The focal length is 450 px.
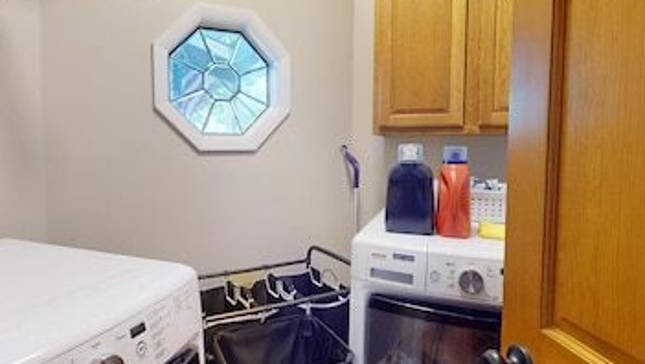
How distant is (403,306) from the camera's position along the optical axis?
1.35 meters

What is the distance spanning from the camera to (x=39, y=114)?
4.73ft

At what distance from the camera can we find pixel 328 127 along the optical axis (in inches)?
85.1

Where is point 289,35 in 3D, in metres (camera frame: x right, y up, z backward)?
(-0.16, 0.67, -2.02)

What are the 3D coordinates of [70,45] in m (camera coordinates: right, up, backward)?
(-0.89, 0.48, -1.48)

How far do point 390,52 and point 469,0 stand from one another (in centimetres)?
33

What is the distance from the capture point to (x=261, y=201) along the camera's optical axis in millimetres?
1982

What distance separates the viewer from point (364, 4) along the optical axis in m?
2.18

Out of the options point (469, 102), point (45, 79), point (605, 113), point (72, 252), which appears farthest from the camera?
point (469, 102)

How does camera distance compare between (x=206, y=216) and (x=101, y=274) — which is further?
(x=206, y=216)

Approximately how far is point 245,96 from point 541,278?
1.57 m

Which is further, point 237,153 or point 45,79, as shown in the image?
point 237,153

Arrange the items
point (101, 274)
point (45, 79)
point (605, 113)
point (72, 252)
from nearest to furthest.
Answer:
point (605, 113) < point (101, 274) < point (72, 252) < point (45, 79)

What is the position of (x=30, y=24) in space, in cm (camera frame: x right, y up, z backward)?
(-97, 52, -138)

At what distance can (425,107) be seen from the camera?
1.77m

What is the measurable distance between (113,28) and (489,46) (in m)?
1.38

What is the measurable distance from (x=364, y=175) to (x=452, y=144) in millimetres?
430

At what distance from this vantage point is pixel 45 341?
0.54m

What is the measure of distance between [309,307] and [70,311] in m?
1.10

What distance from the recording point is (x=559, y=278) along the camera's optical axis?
0.72 meters

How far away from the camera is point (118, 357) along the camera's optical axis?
63cm

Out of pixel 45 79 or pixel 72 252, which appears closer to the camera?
pixel 72 252

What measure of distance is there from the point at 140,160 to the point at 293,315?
823 mm
